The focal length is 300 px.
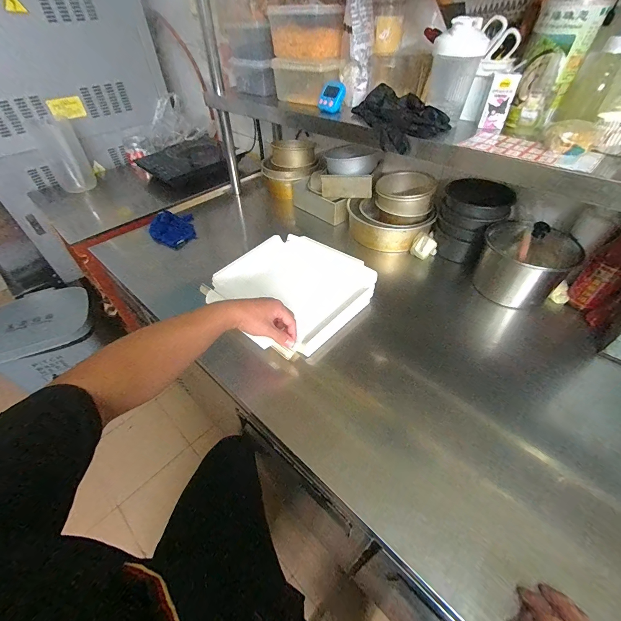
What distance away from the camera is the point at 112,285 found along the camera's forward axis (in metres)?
1.06

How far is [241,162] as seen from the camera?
4.185 ft

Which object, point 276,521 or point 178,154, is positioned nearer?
point 276,521

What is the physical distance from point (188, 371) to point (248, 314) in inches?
37.55

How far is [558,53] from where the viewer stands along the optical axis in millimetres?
522

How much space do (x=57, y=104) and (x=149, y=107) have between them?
321 millimetres

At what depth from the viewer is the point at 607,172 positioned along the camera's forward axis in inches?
19.11

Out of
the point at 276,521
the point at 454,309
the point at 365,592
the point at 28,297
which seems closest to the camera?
the point at 454,309

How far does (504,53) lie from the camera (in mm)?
575

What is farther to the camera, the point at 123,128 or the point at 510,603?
the point at 123,128

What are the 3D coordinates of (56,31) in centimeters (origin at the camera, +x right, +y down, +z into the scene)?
(-84.5, -92.8, 101.2)

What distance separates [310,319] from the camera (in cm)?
65.6

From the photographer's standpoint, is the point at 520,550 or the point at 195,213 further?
the point at 195,213

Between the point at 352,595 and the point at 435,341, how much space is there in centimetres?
80.3

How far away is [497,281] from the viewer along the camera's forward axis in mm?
720

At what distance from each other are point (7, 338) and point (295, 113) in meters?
1.22

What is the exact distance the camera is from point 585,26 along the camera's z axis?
50.1 cm

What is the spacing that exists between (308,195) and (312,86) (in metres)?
0.32

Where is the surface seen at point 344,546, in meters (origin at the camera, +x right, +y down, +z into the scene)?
(0.104, 0.735, 0.946)

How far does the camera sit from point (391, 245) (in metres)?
0.85

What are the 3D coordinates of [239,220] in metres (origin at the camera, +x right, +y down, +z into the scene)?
(-0.302, -0.385, 1.300)

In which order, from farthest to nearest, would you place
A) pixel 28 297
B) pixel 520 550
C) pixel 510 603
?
1. pixel 28 297
2. pixel 520 550
3. pixel 510 603

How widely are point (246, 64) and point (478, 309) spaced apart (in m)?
0.90
